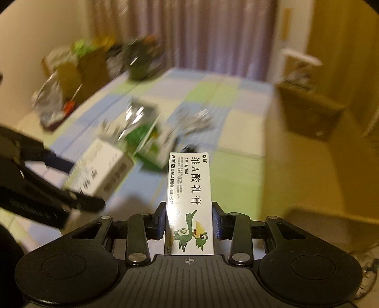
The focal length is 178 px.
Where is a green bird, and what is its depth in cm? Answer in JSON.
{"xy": [185, 234], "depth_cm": 12.0}
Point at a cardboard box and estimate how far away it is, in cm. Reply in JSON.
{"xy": [308, 111], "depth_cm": 36.4}
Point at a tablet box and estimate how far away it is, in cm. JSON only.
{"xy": [102, 173], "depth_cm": 18.1}
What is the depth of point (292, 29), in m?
0.595
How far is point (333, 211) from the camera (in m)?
0.132
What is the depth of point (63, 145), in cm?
39.2
